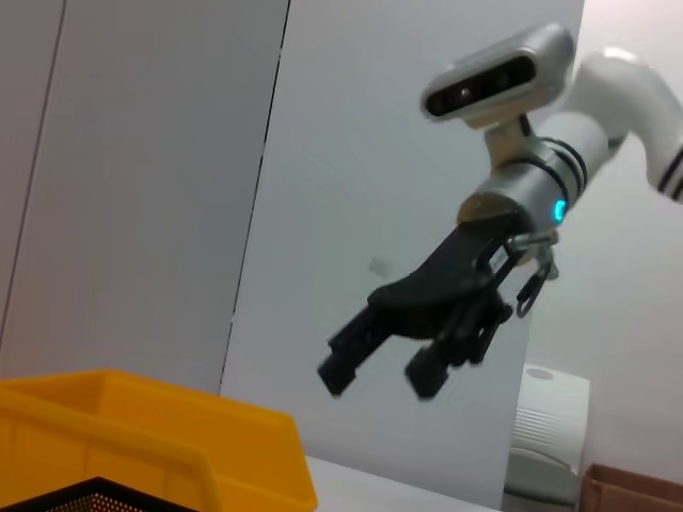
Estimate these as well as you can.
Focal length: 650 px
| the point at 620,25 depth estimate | 90.7 inches |
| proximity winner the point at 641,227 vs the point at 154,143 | the point at 154,143 |
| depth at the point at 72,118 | 22.5 inches |
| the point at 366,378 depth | 34.0 inches |
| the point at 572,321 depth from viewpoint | 98.9 inches |
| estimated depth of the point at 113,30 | 23.8 inches |
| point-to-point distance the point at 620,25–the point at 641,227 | 28.9 inches |
